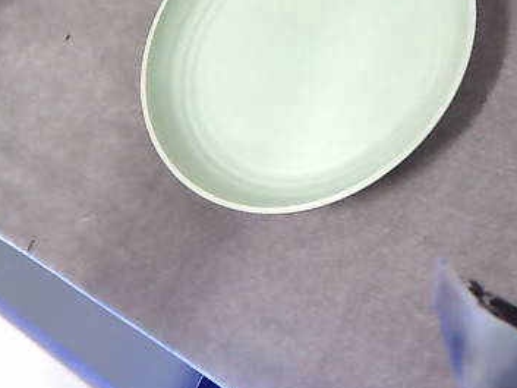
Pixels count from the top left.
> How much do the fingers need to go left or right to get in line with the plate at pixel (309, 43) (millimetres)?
Just about 56 millimetres to the right.
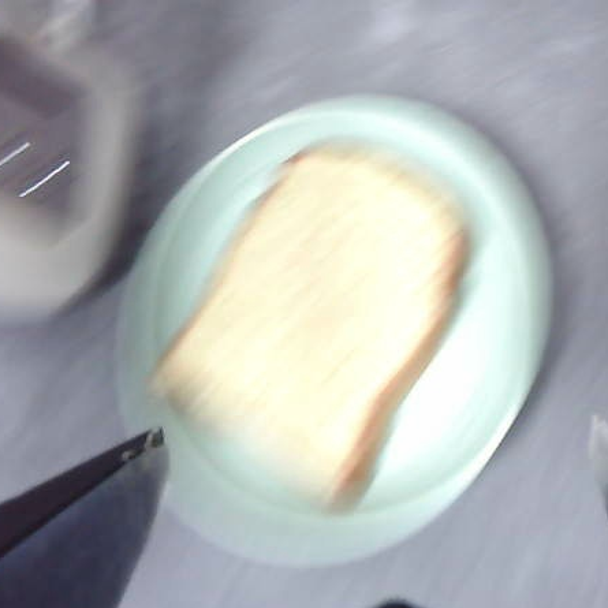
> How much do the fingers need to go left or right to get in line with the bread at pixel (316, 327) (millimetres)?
Just about 30 millimetres to the left.
